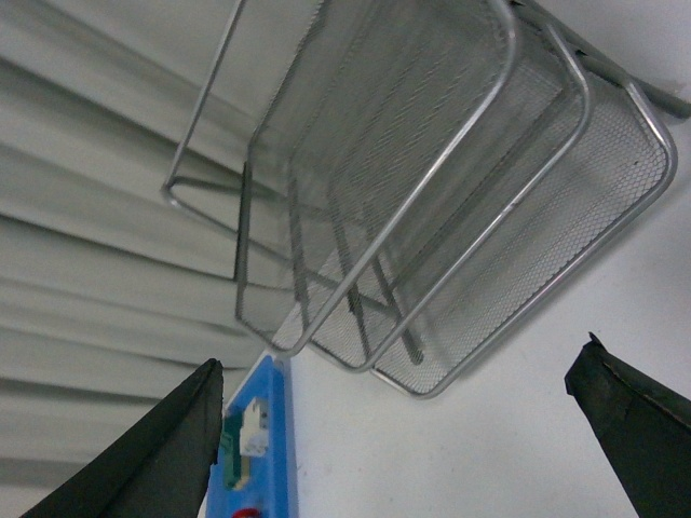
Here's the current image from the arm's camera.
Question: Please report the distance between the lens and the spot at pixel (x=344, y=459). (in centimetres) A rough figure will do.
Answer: 48 cm.

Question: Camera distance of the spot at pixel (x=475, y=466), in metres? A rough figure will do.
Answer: 0.33 m.

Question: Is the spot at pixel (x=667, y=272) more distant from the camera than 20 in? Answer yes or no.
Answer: No.

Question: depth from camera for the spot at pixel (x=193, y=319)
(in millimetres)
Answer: 697 mm.

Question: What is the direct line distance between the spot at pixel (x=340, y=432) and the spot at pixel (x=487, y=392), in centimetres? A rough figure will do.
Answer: 23 cm.

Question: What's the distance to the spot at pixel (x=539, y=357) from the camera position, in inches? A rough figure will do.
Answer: 12 in.

